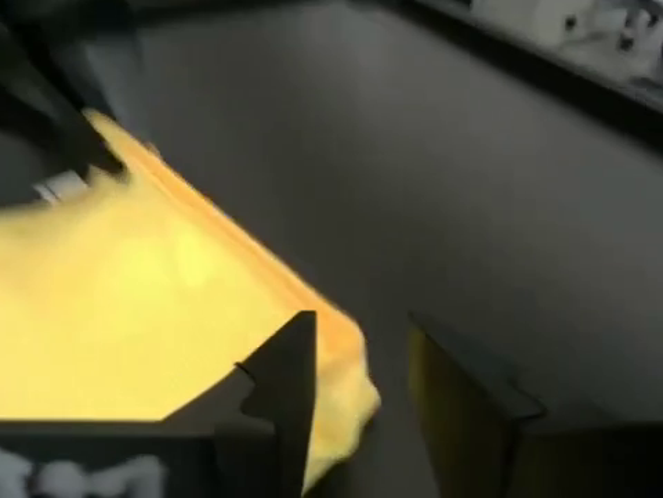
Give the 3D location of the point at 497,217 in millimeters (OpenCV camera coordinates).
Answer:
(94, -18, 257)

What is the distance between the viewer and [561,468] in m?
0.050

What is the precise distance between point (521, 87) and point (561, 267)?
201mm

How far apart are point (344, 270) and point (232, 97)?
0.188 m

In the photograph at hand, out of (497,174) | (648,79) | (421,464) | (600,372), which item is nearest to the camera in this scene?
(421,464)

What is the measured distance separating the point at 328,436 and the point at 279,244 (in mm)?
104

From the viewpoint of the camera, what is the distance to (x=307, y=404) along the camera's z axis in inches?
3.21

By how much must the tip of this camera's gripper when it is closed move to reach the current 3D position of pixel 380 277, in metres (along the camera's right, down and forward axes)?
(0.017, -0.005, 0.112)

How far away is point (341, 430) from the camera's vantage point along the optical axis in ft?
0.525

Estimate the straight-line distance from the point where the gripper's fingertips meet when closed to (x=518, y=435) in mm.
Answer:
54

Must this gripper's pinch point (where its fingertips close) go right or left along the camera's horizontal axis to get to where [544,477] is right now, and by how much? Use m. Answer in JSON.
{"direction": "right", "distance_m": 0.018}

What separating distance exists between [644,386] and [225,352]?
17.3 cm

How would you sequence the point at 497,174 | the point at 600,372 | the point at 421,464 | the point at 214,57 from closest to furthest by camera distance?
the point at 421,464
the point at 600,372
the point at 497,174
the point at 214,57

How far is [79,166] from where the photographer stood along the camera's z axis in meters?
0.249

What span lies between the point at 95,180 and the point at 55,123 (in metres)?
0.046

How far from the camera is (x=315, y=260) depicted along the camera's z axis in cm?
22.6

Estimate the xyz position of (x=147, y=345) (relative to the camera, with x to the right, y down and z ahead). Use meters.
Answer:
(-0.076, 0.040, 0.182)

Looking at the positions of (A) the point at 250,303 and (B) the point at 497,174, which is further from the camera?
(B) the point at 497,174

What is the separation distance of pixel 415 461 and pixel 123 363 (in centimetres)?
11.8

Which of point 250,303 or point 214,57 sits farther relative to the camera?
point 214,57

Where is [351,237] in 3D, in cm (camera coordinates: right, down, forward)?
(1.0, -0.6, 23.9)

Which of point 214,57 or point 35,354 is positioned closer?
point 35,354

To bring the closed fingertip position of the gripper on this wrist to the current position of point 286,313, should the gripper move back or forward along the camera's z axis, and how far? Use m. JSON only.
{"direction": "forward", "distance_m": 0.088}

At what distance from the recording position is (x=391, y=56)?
1.321 feet

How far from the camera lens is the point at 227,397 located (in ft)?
0.205

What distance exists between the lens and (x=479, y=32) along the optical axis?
0.412m

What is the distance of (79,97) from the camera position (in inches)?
8.38
